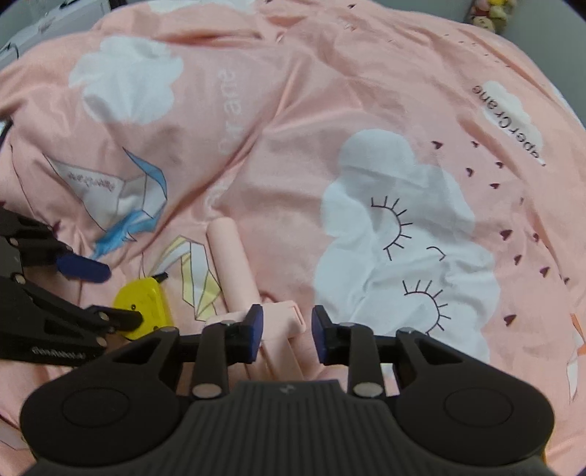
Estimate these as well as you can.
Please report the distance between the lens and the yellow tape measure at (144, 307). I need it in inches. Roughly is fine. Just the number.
8
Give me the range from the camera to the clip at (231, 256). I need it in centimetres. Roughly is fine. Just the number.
22
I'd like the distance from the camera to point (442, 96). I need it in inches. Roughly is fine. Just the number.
11
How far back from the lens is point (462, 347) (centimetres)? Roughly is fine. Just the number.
19
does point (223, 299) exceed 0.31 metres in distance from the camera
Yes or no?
No.
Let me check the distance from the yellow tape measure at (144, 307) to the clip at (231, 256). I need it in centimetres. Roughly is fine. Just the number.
8
